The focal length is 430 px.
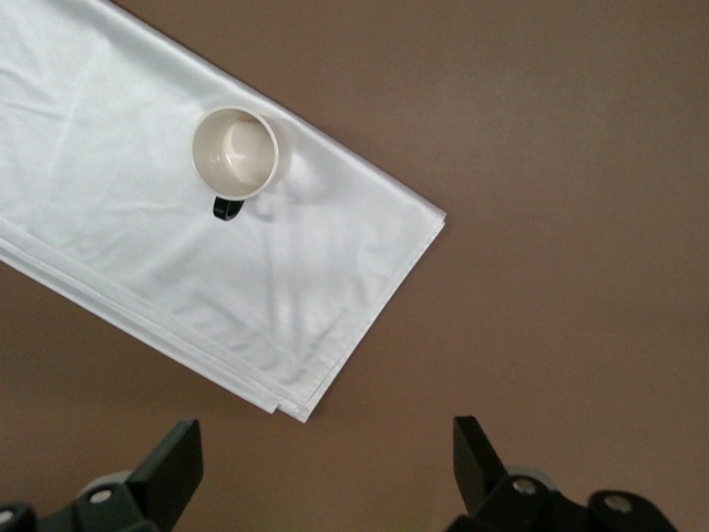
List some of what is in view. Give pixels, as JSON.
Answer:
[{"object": "mug", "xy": [235, 152]}]

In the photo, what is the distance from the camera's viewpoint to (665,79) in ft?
1.359

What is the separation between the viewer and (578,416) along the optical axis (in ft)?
1.630

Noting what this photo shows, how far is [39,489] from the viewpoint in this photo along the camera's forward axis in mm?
588

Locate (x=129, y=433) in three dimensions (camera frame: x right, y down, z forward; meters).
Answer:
(-0.297, 0.216, 0.553)

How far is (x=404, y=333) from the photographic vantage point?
497mm

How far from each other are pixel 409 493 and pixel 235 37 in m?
0.570

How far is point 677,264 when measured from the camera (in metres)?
0.453

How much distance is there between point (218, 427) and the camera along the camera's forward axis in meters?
0.541

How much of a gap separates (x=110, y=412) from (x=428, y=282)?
1.438 feet

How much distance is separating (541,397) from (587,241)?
7.36 inches

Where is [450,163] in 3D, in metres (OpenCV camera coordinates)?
(0.098, -0.110, 0.451)

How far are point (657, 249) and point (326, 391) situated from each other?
399 millimetres

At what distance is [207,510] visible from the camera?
57.5 centimetres

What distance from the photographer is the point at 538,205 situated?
45.0 centimetres
